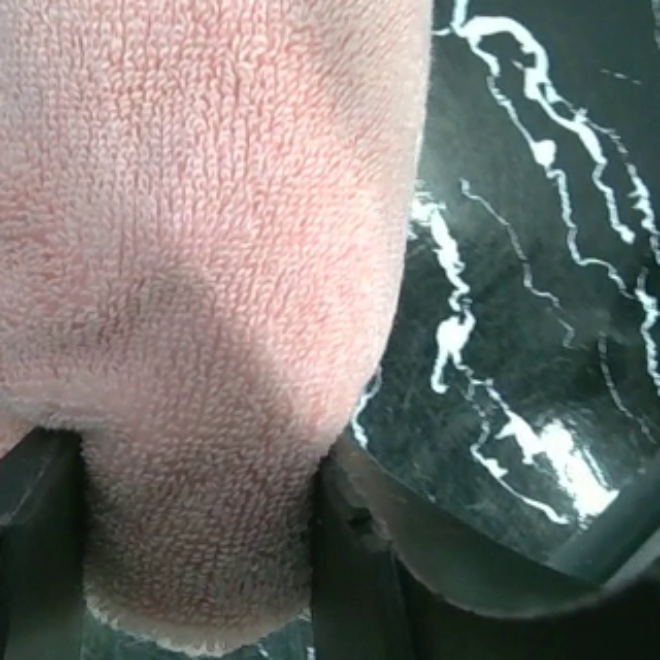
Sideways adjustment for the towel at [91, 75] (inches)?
Left 0.5 in.

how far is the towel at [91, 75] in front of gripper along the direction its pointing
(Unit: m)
0.007 m.

